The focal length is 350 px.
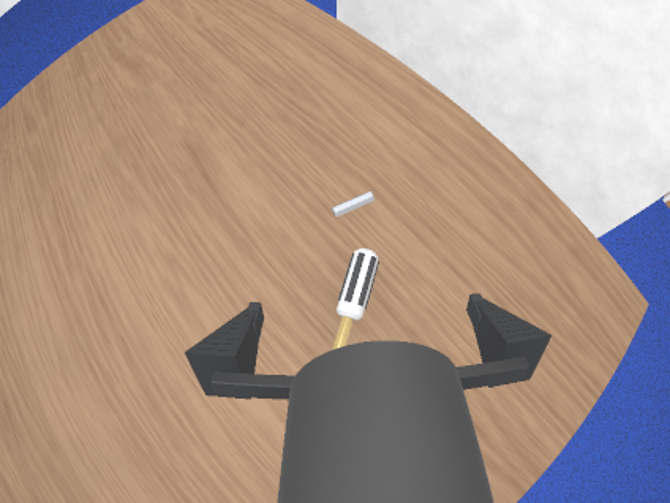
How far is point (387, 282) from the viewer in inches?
10.63

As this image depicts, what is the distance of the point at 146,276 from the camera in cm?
27.0

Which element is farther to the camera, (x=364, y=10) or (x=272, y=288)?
(x=364, y=10)

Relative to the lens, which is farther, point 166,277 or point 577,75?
point 577,75

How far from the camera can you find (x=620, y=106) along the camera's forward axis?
367 millimetres

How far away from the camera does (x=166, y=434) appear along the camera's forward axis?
23.1 cm

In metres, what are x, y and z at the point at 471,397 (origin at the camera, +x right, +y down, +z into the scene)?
(0.105, 0.116, 0.241)

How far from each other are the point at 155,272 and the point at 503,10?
0.61 metres

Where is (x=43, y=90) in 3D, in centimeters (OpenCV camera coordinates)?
(-44.1, -22.5, 34.9)

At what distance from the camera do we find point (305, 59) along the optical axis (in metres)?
0.34

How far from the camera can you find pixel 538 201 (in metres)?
0.29

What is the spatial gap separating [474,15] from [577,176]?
13.85 inches

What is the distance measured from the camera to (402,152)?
12.04 inches

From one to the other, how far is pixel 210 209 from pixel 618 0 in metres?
0.56

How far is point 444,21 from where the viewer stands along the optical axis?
1.735 feet

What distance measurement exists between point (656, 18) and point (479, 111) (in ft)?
1.39

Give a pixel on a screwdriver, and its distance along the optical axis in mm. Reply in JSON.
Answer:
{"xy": [356, 291], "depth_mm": 247}
